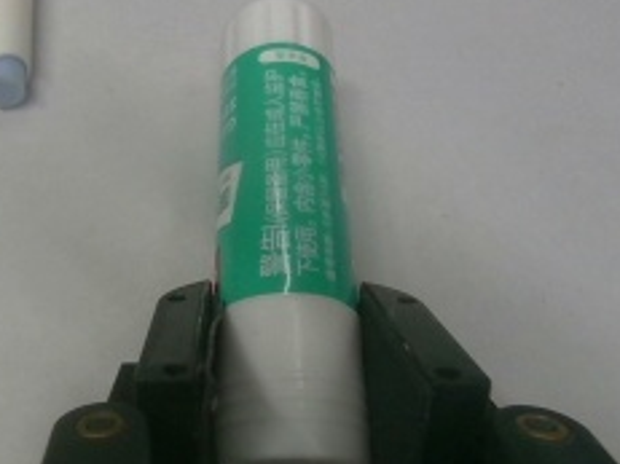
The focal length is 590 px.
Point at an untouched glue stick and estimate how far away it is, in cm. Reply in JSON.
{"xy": [288, 395], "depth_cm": 7.3}
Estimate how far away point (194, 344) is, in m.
0.075
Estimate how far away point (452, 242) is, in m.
0.123
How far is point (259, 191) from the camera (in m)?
0.086
